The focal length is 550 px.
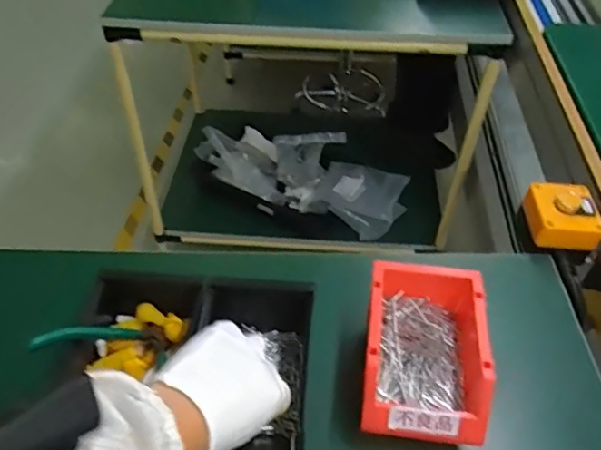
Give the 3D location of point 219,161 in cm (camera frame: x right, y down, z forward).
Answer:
(-24.9, -19.3, 167.7)

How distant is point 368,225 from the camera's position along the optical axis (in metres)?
1.553

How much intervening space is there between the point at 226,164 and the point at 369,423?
48.86 inches

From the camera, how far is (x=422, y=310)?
0.560m

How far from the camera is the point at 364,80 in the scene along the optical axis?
2.228m

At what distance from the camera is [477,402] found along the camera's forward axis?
1.549 ft

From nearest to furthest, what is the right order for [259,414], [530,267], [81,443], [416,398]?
1. [81,443]
2. [259,414]
3. [416,398]
4. [530,267]

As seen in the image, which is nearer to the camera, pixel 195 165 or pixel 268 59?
pixel 195 165

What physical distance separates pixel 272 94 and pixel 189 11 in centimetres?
94.7

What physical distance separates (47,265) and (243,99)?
1992 millimetres

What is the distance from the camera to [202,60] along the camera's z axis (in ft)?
8.523

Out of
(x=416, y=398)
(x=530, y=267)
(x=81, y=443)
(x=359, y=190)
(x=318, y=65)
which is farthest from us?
(x=318, y=65)

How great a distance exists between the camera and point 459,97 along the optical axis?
171.9cm

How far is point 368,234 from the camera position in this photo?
1.564m

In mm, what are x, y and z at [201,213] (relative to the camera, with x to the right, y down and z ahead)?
(-304, -35, 1688)

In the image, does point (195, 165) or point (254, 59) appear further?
point (254, 59)

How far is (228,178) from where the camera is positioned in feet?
5.472

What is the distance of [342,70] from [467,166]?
1028 millimetres

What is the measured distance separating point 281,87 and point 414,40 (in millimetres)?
1457

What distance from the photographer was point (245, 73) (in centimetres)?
247.1

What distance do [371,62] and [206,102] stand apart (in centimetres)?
81.0

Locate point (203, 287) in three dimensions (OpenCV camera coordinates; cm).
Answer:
(-9.2, 5.9, 52.0)

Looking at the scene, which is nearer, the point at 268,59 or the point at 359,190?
the point at 359,190
